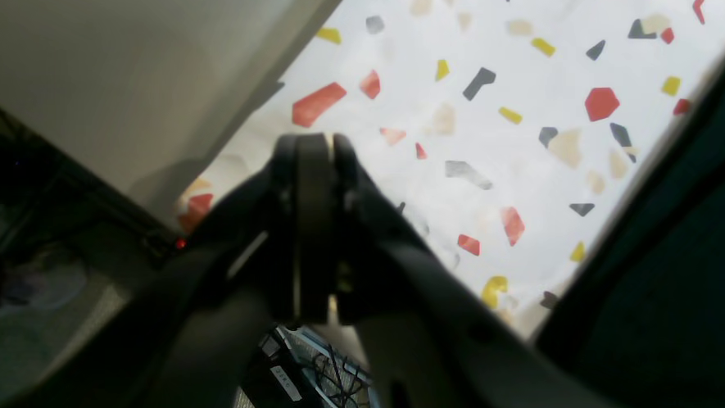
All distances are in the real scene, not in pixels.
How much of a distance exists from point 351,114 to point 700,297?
15.5 centimetres

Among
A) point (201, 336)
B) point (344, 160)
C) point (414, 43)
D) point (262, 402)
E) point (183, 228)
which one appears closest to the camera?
point (201, 336)

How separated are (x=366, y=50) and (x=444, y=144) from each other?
0.150 feet

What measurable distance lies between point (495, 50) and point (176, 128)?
0.124 meters

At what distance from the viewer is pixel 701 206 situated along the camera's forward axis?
191 millimetres

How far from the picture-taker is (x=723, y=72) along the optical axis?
0.640 feet

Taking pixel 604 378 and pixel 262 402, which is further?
pixel 262 402

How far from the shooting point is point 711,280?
0.629ft

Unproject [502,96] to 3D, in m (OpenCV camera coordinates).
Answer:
(0.053, -0.042, 0.177)

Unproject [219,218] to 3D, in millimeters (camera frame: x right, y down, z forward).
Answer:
(-29, 3, 88)

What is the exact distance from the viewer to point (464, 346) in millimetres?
63

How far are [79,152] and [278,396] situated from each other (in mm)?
884

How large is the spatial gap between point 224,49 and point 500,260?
13.0cm

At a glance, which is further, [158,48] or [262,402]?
[262,402]

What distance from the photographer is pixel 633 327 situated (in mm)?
186

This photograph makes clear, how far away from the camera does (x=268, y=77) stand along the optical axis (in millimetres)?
161

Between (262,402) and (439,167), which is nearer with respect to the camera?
(439,167)

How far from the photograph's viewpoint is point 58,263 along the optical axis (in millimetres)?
812

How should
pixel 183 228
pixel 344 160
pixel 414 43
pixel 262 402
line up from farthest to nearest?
pixel 262 402
pixel 414 43
pixel 183 228
pixel 344 160

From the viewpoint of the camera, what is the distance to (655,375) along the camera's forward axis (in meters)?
0.187

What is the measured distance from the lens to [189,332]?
65mm

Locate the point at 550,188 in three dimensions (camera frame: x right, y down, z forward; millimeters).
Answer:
(72, -6, 181)

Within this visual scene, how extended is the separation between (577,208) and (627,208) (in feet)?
0.068
